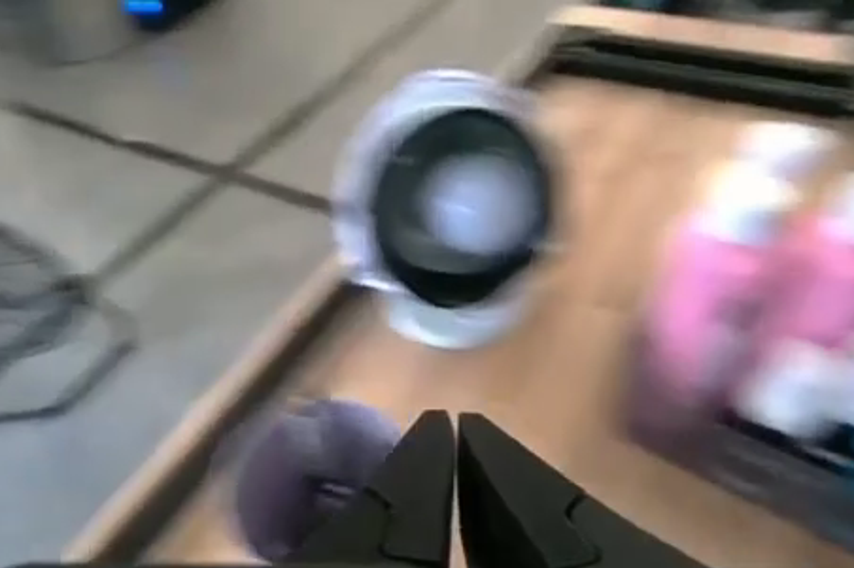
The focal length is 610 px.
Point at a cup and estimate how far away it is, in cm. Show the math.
Location: (308, 472)
Edges: (241, 530), (365, 406)
Span in pixels = sqrt((365 - 241)^2 + (530 - 406)^2) = 175 px
Physical span: about 7.0 cm
Depth = focal length * physical span / span in pixels = 610 * 7.0 / 175 = 24.4 cm
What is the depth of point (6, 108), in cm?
273.3
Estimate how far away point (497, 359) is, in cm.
43.4
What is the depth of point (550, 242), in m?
0.345
